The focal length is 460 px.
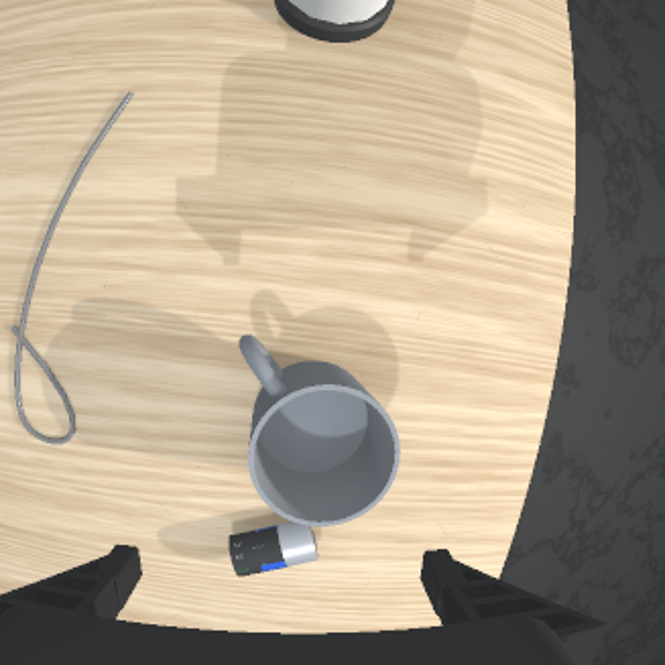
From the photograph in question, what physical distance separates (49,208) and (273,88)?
0.18 meters

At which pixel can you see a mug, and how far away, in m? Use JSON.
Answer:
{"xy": [318, 440], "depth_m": 0.319}

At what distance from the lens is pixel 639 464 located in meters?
1.26

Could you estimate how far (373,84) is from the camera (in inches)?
11.91

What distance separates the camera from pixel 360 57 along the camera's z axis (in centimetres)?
29.9

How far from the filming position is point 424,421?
333 mm

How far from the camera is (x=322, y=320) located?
31.5cm

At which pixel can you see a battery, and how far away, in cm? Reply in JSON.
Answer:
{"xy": [271, 548], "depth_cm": 29.5}

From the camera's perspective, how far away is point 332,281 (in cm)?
31.3

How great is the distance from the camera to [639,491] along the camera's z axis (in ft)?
4.17

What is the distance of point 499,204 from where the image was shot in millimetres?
325

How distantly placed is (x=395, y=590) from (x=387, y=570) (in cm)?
2.5

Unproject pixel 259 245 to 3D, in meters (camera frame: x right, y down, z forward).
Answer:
(-0.049, -0.059, 0.304)

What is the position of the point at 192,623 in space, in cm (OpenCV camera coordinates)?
(-11.7, 25.0, 32.6)
